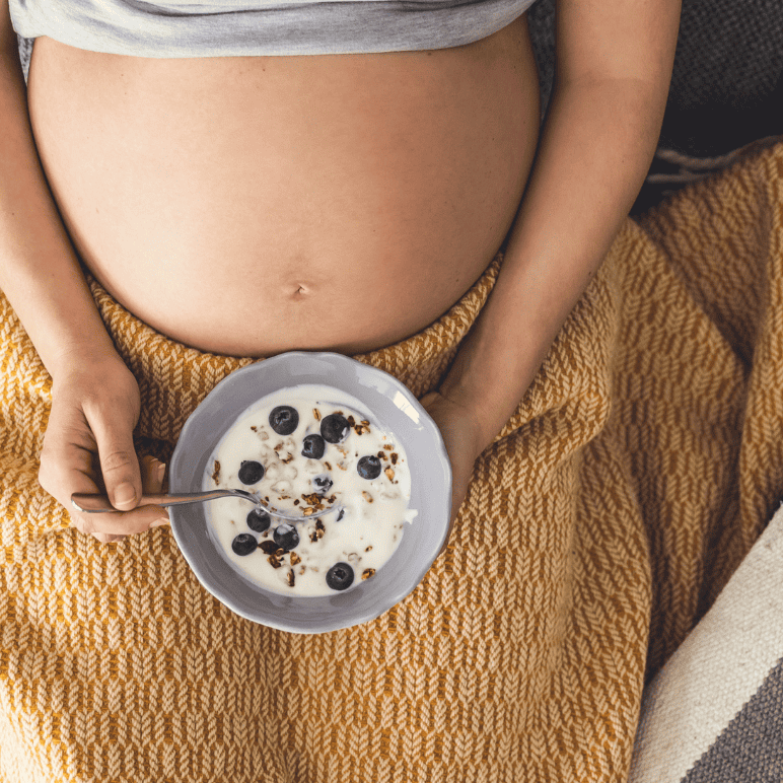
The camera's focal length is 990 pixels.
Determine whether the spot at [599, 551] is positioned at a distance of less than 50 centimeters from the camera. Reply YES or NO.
NO
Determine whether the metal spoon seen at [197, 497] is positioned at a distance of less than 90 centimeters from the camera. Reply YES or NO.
YES
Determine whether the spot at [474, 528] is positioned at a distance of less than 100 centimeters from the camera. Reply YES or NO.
YES
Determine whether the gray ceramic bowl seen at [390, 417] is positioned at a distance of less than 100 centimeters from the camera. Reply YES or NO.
YES
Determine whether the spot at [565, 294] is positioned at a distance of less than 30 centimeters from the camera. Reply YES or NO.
NO
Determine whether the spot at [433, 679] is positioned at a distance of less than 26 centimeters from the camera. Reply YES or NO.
NO
